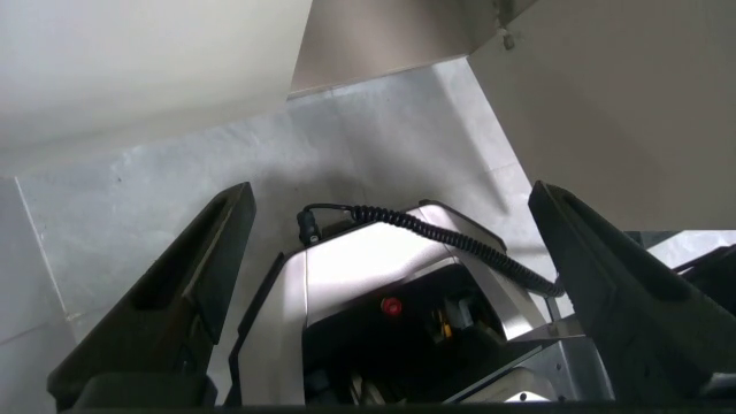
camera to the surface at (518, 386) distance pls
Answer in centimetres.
34.9 cm.
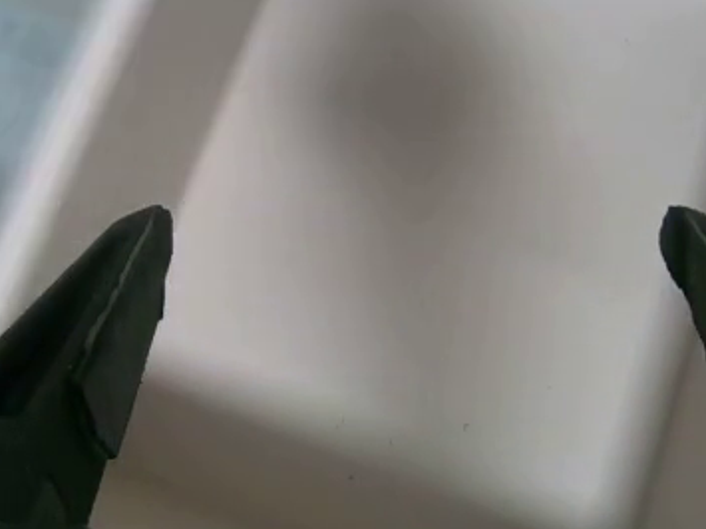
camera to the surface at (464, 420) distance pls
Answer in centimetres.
37.8 cm.
